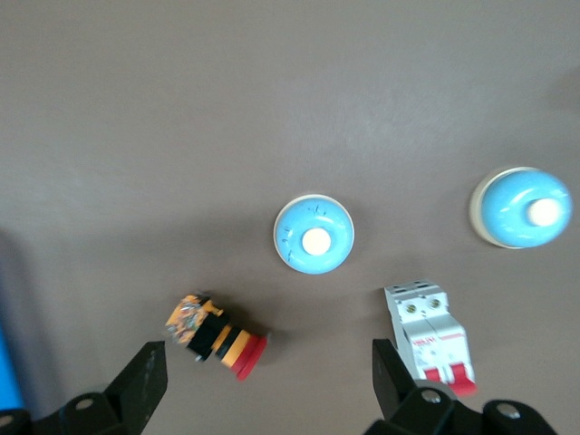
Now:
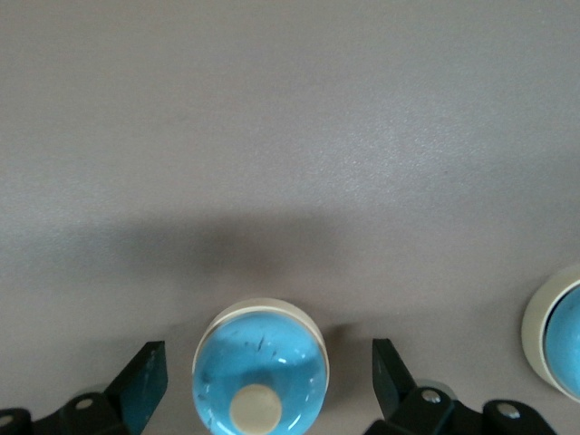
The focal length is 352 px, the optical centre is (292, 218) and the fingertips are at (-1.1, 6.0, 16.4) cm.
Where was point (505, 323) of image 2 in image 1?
[458, 205]
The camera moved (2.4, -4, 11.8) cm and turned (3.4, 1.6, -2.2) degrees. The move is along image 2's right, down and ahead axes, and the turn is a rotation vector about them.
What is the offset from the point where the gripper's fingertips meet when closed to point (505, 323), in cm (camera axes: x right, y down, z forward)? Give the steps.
Match in image 1: (458, 205)
Lens distortion: small
Without the rotation = (458, 205) rotated by (-3.4, -1.6, 2.2) degrees = (446, 232)
Disparity in y = 232 − 323 = -91 px
Pixels from centre = 232 − 218 = 14 px
Depth = (focal length × move down − pixels from centre × move ahead) ÷ disparity = (352 × (-4) − 14 × 11.8) ÷ (-91) = (-1408 − 165.2) ÷ (-91) = -1573.2 ÷ (-91) = 17.3 cm
Right of the camera ≈ 10.6 cm
Down from the camera ≈ 5.3 cm
From the fingertips = (right, down, depth) − fingertips = (10.6, 5.3, 17.3) − (-1.1, 6.0, 16.4) = (11.7, -0.7, 0.9) cm
Would the fingertips close on that exact spot? no
